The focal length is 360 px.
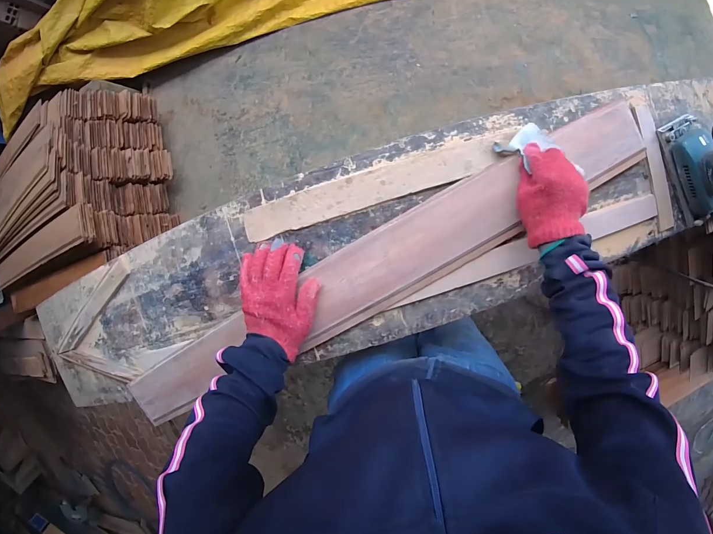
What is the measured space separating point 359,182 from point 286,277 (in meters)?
0.16

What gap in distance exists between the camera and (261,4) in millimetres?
1029

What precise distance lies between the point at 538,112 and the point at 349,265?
0.35m

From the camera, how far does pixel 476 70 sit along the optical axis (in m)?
1.06

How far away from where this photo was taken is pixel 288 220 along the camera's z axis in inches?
19.48

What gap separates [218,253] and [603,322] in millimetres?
525

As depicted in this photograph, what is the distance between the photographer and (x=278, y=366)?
17.79 inches

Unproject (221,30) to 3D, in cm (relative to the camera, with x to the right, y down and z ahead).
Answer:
(-54.8, -83.4, 105.1)

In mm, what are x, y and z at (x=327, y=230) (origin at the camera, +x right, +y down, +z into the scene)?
(-41, -50, 499)

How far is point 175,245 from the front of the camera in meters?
0.54

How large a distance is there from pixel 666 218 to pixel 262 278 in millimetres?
639

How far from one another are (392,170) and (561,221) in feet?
0.75

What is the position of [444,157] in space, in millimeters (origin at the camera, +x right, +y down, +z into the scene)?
(115, -147, 456)

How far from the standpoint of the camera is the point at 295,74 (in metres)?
1.14

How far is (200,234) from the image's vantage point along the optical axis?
525mm

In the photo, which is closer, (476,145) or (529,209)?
(529,209)

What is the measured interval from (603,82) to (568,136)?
3.322 feet

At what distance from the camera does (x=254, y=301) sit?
0.47 m

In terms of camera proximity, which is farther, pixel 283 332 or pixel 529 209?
pixel 283 332

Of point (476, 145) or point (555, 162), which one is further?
point (476, 145)

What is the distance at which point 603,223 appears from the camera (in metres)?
0.44
